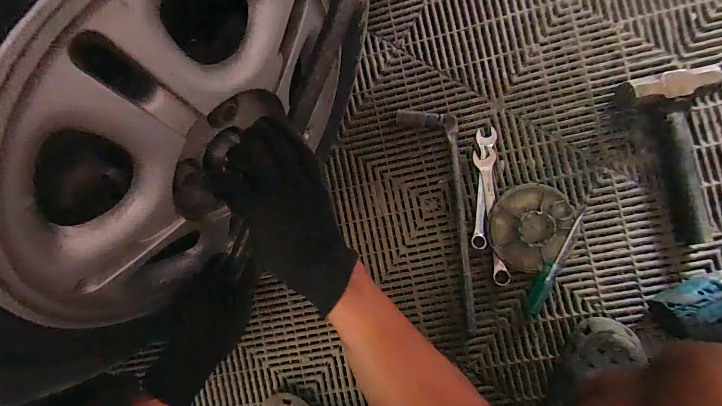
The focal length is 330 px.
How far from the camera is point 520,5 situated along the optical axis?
54.6 centimetres

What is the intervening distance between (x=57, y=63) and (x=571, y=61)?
63.9 centimetres

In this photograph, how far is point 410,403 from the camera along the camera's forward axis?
0.946ft

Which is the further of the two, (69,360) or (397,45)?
(397,45)

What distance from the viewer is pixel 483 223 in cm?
54.8

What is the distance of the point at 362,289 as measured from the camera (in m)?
0.290

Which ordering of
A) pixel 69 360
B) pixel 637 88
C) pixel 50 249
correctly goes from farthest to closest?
pixel 637 88 > pixel 69 360 > pixel 50 249

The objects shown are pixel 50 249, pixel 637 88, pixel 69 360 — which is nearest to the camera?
pixel 50 249

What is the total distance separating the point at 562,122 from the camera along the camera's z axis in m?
0.544

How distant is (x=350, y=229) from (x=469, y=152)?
0.245 meters

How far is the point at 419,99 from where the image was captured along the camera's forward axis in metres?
0.578

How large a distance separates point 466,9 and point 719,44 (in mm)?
396

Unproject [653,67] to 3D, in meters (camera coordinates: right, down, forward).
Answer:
(0.471, -0.219, 0.529)

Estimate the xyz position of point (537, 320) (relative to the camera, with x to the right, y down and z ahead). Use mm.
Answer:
(289, 192, 537)

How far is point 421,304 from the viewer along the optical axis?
56.7 centimetres

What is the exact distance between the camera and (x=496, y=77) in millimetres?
555

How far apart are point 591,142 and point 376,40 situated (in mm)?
404

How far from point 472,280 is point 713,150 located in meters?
0.419

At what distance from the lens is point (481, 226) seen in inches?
21.65

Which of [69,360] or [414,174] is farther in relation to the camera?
[414,174]

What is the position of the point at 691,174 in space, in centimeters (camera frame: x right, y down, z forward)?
(50.6, -4.3, 50.2)

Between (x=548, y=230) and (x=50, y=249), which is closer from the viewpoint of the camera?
(x=50, y=249)

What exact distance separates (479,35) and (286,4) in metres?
0.396
